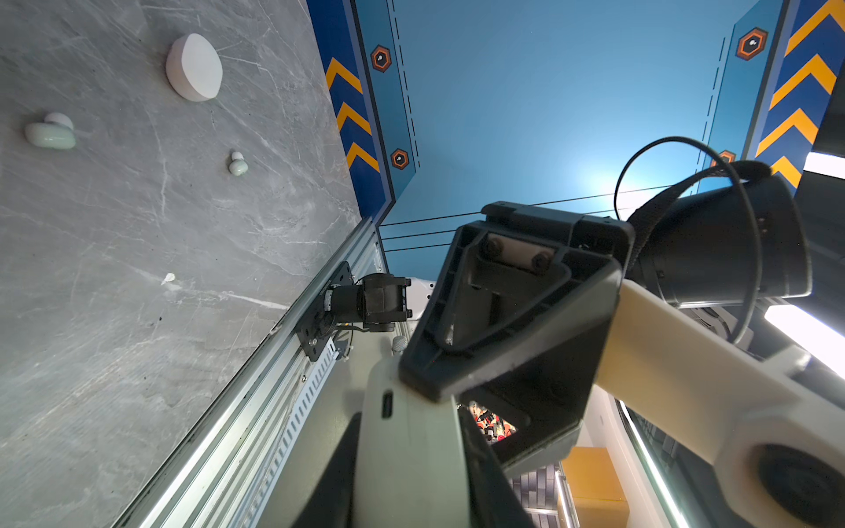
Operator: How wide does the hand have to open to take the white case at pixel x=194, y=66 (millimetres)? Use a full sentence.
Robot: The white case at pixel x=194, y=66 has a width of 54 mm.
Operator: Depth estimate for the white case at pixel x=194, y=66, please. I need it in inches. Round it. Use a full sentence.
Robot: The depth of the white case at pixel x=194, y=66 is 11 in.
